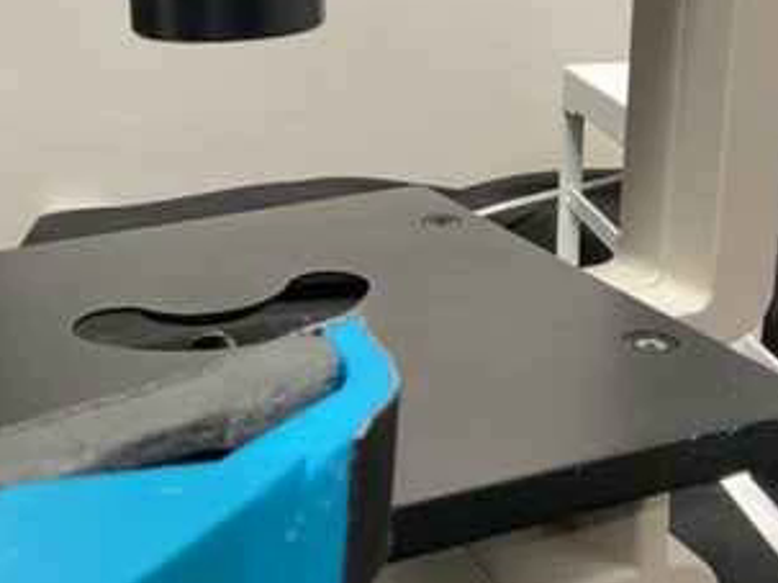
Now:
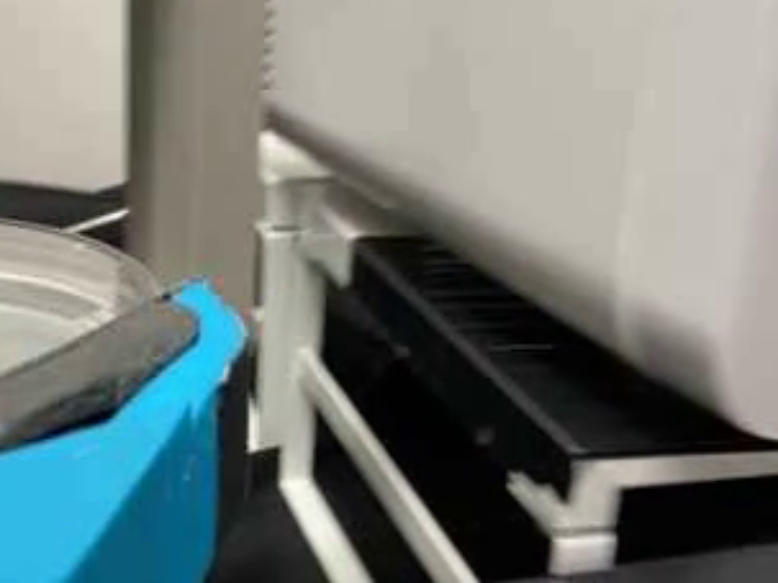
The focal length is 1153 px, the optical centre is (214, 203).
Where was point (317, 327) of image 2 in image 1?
[765, 314]
